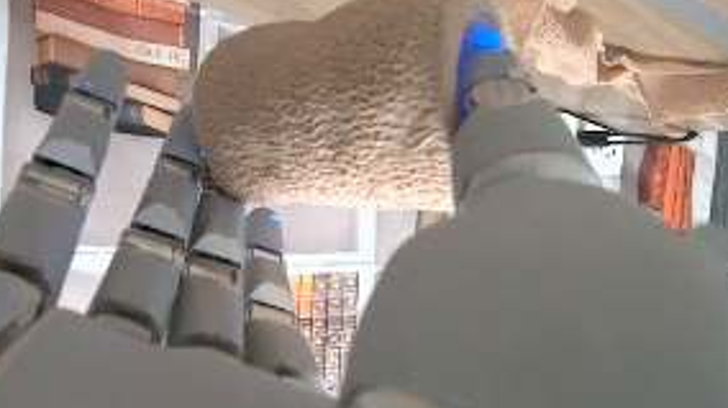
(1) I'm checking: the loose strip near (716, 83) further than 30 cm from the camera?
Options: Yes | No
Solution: Yes
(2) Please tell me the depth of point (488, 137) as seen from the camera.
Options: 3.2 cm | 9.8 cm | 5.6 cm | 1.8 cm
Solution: 9.8 cm
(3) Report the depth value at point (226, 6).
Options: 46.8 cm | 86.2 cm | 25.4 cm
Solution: 46.8 cm
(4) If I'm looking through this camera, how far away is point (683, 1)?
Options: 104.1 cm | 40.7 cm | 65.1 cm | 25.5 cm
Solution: 40.7 cm
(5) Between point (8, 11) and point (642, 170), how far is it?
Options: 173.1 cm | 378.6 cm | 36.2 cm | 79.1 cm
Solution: 79.1 cm
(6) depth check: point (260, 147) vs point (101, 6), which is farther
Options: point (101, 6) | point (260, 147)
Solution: point (101, 6)
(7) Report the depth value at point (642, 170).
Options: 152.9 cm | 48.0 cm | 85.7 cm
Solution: 85.7 cm
